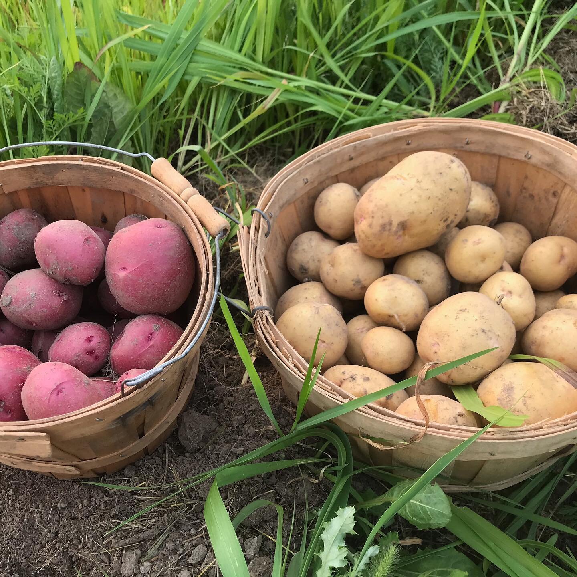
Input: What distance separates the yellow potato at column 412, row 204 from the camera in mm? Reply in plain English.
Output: Looking through the camera, the yellow potato at column 412, row 204 is about 830mm away.
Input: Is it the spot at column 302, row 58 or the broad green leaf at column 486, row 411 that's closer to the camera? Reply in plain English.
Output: When the spot at column 302, row 58 and the broad green leaf at column 486, row 411 are compared by distance to the camera, the closer is the broad green leaf at column 486, row 411.
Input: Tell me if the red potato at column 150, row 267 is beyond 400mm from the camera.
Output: yes
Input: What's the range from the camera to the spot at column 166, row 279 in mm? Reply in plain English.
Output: The spot at column 166, row 279 is at a depth of 779mm.
